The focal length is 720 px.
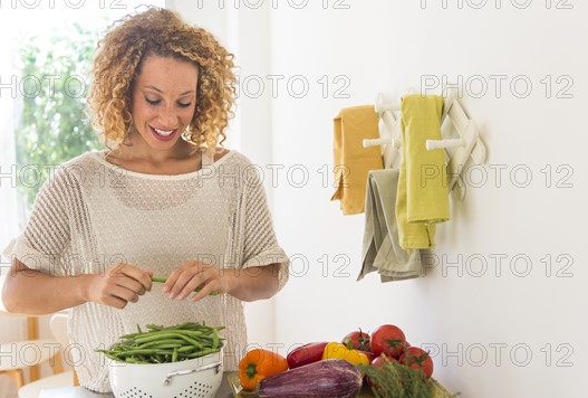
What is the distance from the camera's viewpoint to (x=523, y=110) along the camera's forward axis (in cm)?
121

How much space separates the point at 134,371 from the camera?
48.8 inches

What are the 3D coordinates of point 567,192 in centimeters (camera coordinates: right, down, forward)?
(41, -1, 109)

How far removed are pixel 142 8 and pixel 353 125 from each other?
2.01m

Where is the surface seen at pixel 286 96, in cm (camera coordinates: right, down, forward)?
(-3, -39, 274)

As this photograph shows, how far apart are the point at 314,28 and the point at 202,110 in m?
0.85

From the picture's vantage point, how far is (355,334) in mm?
1553

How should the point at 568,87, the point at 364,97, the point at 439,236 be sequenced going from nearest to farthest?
1. the point at 568,87
2. the point at 439,236
3. the point at 364,97

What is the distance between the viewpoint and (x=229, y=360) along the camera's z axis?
65.9 inches

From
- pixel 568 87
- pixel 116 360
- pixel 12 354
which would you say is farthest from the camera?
pixel 12 354

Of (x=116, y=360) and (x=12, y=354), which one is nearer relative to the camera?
(x=116, y=360)

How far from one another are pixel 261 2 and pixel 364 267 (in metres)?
1.65

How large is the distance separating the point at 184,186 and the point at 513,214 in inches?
28.5

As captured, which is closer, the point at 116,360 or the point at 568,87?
the point at 568,87

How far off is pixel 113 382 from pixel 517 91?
2.84 feet

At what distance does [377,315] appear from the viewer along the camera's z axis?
6.31ft

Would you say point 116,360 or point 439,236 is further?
point 439,236

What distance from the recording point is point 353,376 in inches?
51.3

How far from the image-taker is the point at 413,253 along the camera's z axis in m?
1.55

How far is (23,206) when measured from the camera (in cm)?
383

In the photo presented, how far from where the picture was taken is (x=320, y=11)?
2309mm

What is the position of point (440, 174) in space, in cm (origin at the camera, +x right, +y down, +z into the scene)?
(29, -5, 141)

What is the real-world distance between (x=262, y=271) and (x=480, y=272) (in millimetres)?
498
